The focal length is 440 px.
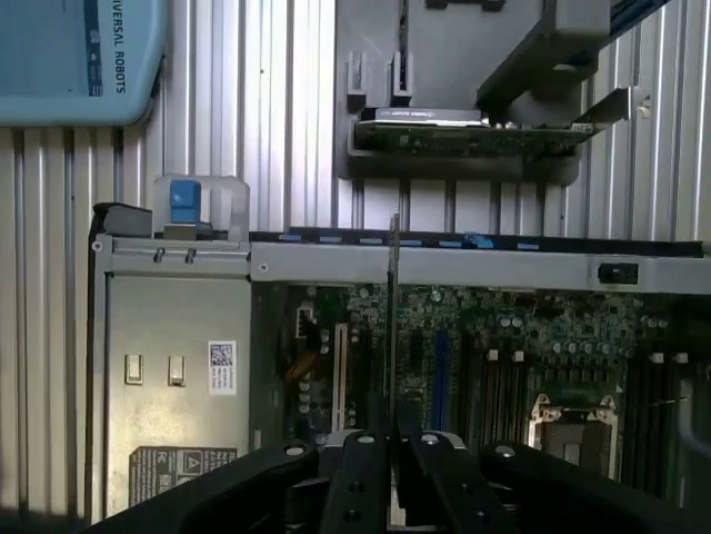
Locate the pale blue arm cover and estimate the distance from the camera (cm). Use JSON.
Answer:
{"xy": [83, 50], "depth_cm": 32.4}

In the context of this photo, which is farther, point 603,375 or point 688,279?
point 603,375

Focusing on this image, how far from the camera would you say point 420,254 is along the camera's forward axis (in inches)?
7.95

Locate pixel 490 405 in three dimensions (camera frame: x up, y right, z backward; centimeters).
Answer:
(-11.0, 11.2, -36.0)

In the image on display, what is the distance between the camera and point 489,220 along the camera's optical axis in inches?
14.80

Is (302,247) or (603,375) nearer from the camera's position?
(302,247)

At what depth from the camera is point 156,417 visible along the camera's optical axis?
204 mm

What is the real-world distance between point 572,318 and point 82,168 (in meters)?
0.425

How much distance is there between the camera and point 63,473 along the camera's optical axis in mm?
368

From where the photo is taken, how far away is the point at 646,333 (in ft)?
1.192

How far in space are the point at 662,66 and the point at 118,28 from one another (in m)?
0.451

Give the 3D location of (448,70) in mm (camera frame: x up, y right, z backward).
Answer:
(167, 78, -361)

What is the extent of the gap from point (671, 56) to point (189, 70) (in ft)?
1.366

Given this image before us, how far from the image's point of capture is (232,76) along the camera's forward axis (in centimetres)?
36.1

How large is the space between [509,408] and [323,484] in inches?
11.89

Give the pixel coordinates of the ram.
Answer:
(393, 312)

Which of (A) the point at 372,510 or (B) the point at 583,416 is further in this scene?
(B) the point at 583,416

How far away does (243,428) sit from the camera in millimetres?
207

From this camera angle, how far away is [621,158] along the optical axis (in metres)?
0.380
